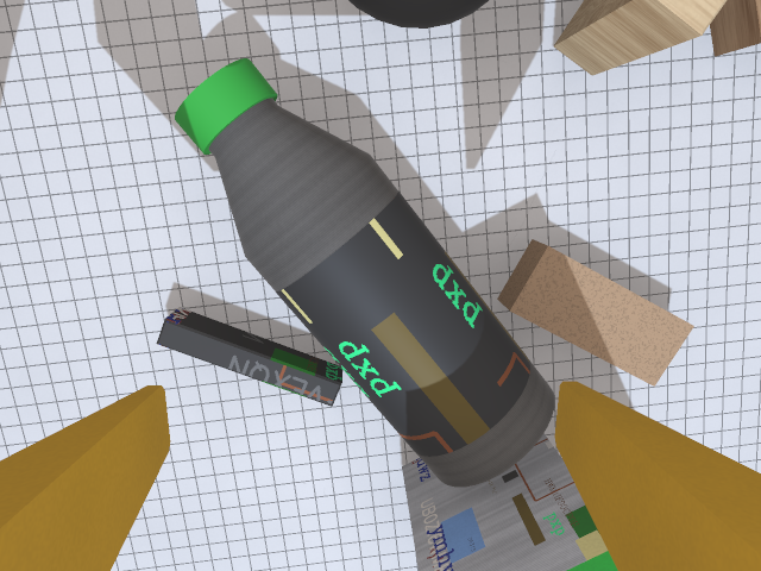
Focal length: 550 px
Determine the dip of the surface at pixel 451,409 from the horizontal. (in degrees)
6°
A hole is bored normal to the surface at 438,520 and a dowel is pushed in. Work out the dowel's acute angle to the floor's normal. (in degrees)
90°
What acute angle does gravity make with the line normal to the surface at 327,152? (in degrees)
52°
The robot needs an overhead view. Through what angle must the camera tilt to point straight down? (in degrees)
13°
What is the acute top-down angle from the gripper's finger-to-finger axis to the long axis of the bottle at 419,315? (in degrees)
51°
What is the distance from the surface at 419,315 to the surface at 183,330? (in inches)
3.5 inches
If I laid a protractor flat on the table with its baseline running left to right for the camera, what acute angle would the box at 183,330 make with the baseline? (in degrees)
22°
